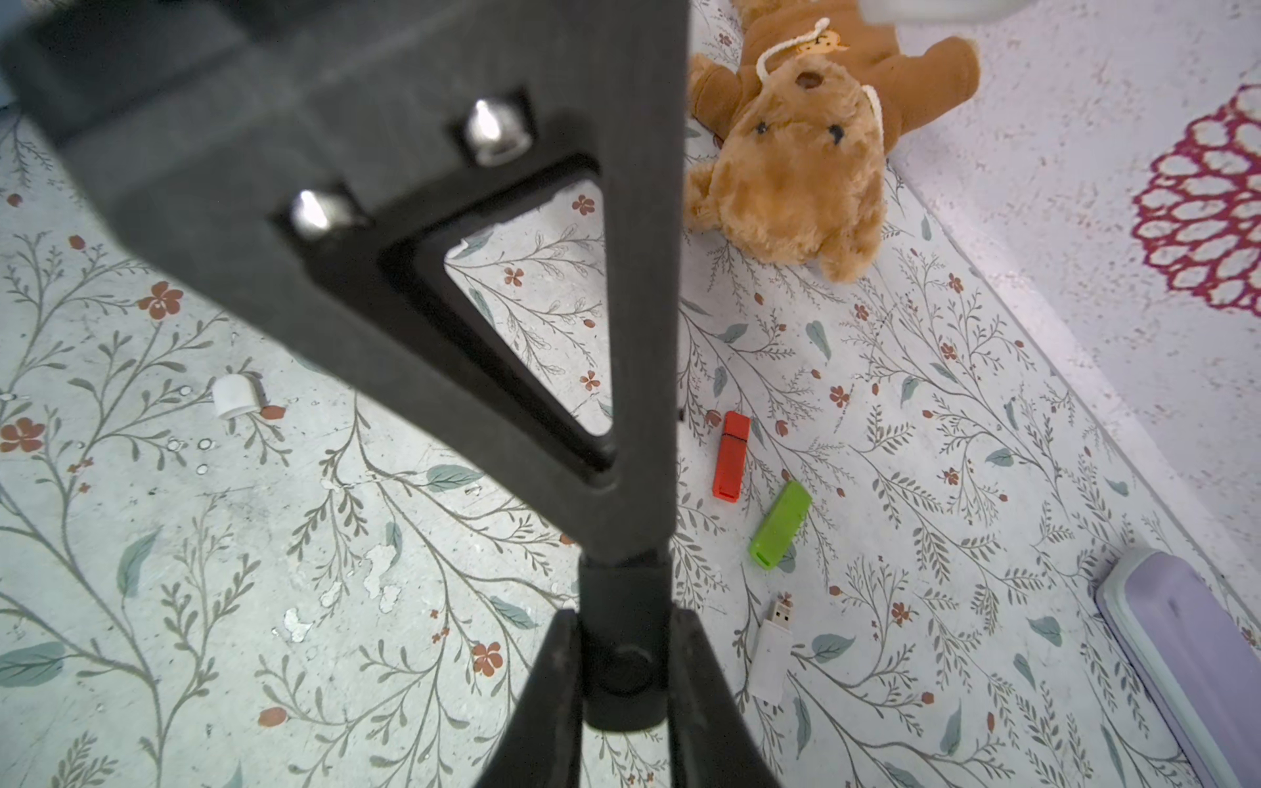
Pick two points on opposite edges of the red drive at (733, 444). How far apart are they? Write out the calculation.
Real size ≈ 5.5 cm
Edges: (725, 499), (738, 413)
Apparent size = √((738 − 725)² + (499 − 413)²) = 87 px
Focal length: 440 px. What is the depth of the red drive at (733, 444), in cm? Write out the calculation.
Distance from the camera = focal length × real size ÷ apparent size = 440 × 5.5 ÷ 87 = 27.8 cm
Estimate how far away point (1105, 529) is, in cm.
37.5
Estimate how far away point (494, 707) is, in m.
0.220
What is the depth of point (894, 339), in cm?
37.6
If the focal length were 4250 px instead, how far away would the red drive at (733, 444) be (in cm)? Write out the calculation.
Distance from the camera = focal length × real size ÷ apparent size = 4250 × 5.5 ÷ 87 = 268.7 cm
